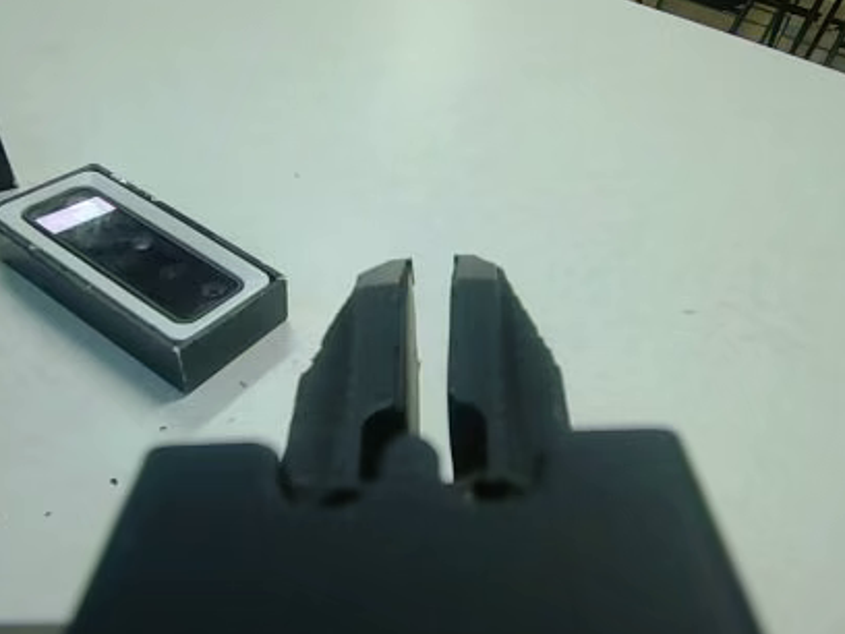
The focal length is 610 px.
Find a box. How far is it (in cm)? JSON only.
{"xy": [185, 357], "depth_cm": 19.5}
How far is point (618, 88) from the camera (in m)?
0.44
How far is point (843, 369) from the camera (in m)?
0.26
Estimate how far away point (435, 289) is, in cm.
26.1
